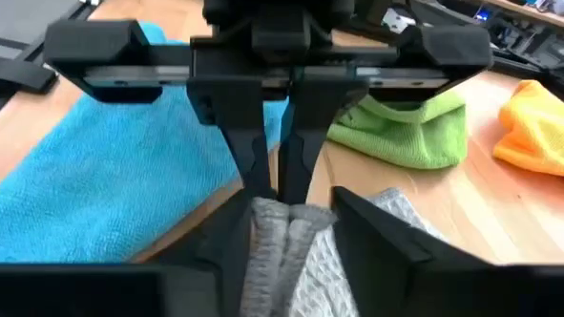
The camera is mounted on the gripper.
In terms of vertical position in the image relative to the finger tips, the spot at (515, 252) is further down.
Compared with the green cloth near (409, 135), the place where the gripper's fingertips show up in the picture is lower.
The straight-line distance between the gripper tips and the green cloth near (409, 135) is 19 centimeters.
